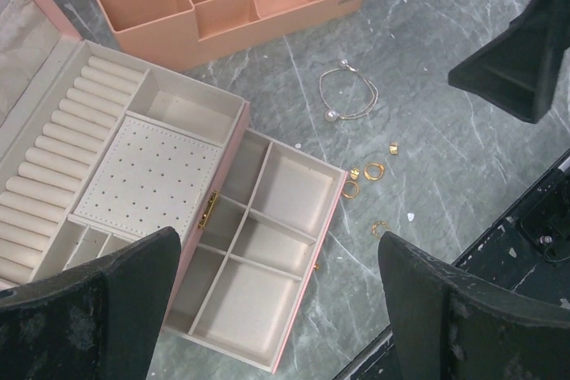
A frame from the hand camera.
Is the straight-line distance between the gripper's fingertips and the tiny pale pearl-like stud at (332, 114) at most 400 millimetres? Yes
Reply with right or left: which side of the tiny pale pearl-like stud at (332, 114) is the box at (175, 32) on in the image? Left
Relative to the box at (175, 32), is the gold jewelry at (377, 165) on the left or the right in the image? Right
